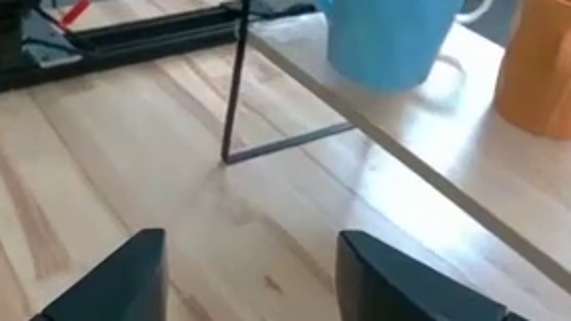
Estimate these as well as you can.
What's the camera's distance to the surface at (x=357, y=165) in metres? No need to be exact. Format: JSON
=> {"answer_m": 0.67}
What distance is the surface at (x=101, y=279) from the camera at in metres? No need to be exact. Format: JSON
=> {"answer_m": 0.08}
Which is closer: the surface at (x=149, y=77), the surface at (x=199, y=275)? Format: JSON
=> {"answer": "surface at (x=199, y=275)"}
I need the actual distance from the surface at (x=109, y=141) to the surface at (x=199, y=275), not the on-screen one. (Unit: metres) No need to be exact. Format: JSON
=> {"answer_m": 0.20}
For this image, is the surface at (x=561, y=235) less than 0.8 m away from the camera? Format: JSON
=> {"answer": true}
